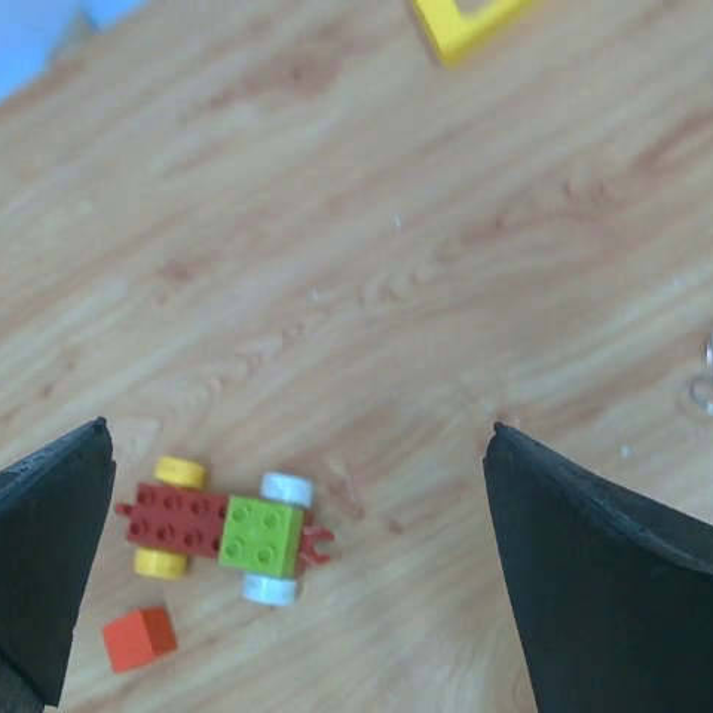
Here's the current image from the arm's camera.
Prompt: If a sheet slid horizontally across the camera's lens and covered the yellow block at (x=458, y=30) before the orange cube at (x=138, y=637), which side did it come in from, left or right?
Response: right

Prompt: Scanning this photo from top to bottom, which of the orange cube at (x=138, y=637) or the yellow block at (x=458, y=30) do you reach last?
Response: the orange cube

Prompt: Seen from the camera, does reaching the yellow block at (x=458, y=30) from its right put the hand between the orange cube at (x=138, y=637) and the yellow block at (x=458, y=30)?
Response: no

